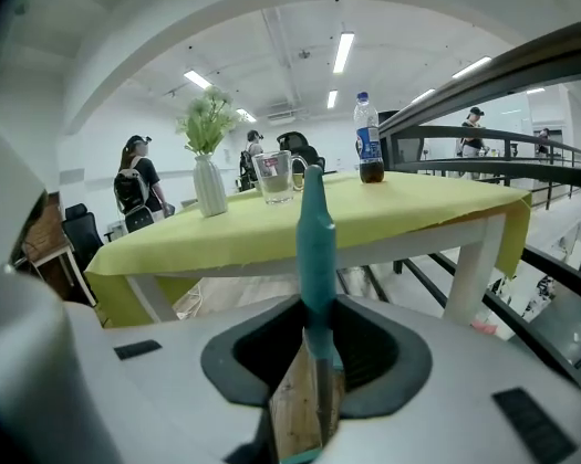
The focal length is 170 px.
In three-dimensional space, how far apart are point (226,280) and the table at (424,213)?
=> 5.6 ft
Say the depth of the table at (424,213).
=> 0.4 ft
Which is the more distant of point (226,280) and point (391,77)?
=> Point (391,77)
